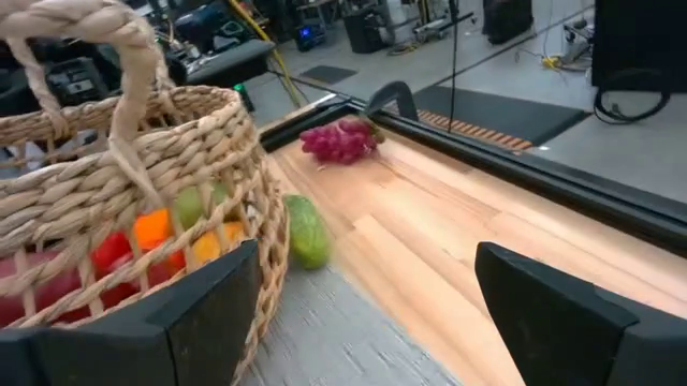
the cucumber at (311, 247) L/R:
left
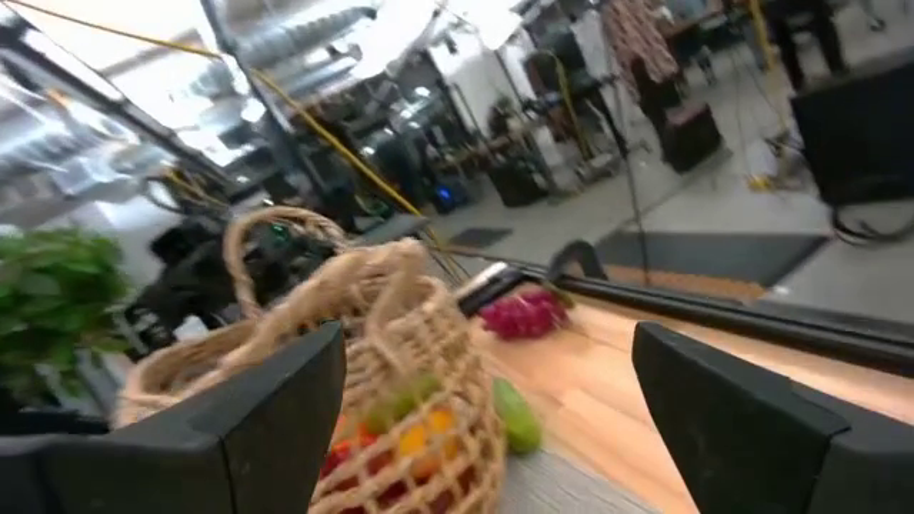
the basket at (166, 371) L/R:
left
